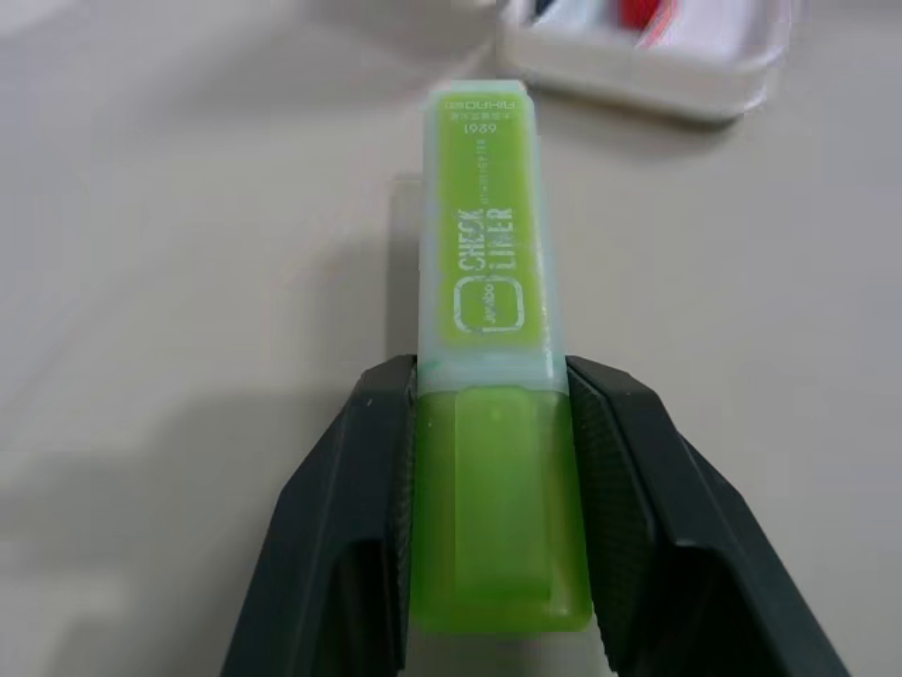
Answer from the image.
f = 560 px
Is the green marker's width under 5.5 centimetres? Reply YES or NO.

YES

